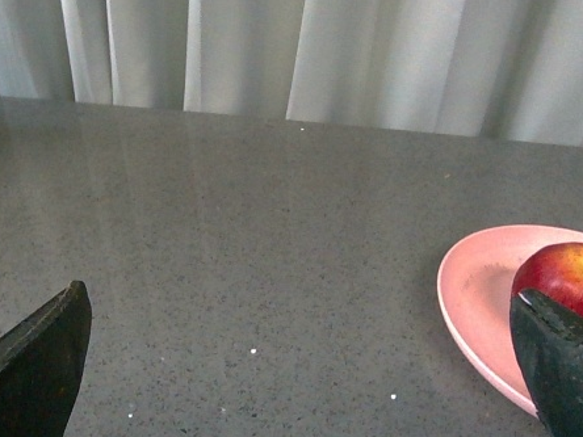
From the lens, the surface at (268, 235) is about 52 cm away.
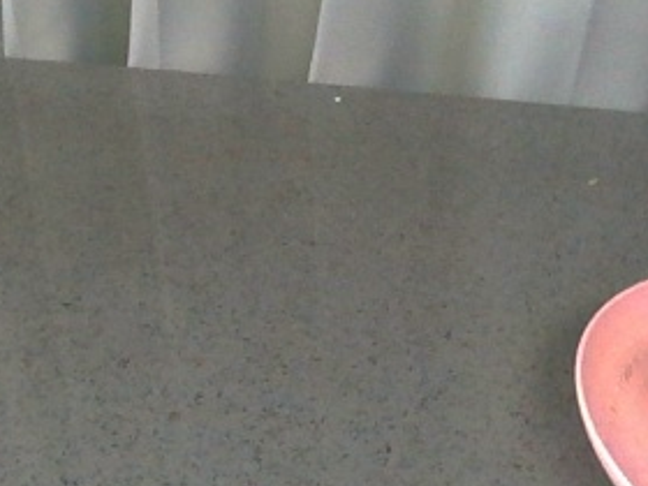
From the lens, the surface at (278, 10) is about 73 cm away.
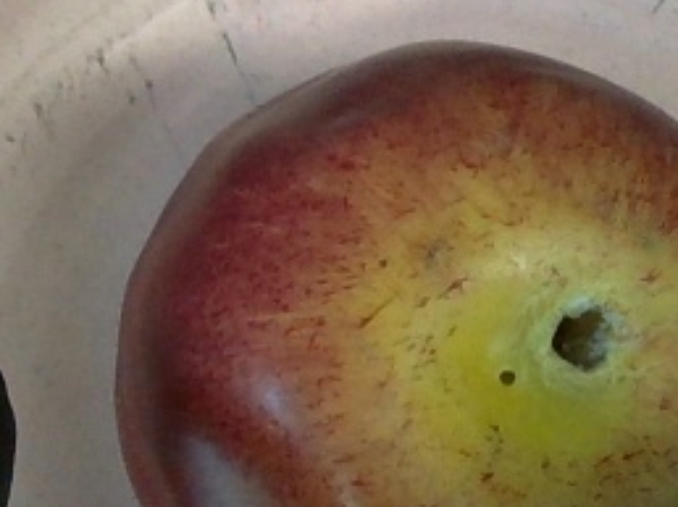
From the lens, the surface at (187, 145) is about 17 cm away.
